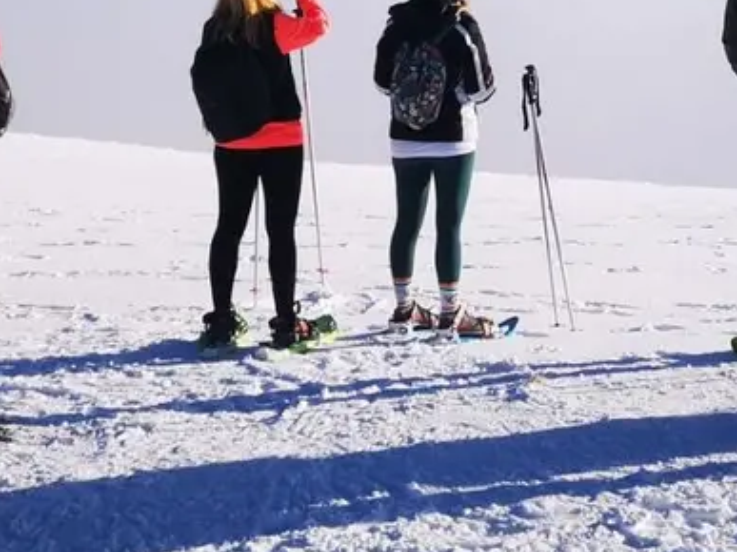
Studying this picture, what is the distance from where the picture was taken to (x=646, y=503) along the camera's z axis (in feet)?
16.8

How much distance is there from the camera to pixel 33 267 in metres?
11.1

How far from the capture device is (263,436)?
239 inches

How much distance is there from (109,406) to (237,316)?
1.12m

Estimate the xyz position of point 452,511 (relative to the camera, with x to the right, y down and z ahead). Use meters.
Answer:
(0.29, 0.78, 5.13)

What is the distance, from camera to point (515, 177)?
17.9 m

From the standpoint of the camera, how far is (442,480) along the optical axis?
5441 millimetres

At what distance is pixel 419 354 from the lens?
7.42 m

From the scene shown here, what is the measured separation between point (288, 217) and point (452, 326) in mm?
1143

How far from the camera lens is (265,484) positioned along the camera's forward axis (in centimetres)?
548

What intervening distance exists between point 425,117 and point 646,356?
1.60 metres

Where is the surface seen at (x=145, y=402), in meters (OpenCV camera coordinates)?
(-0.92, 0.53, 6.69)

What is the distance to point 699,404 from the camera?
625cm

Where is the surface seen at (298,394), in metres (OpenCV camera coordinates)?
(-0.28, 0.51, 6.70)

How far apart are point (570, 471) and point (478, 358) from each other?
1884 millimetres

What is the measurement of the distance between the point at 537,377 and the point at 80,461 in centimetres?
209

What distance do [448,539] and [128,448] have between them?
1625mm

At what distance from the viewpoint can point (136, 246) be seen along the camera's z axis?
12.3 meters
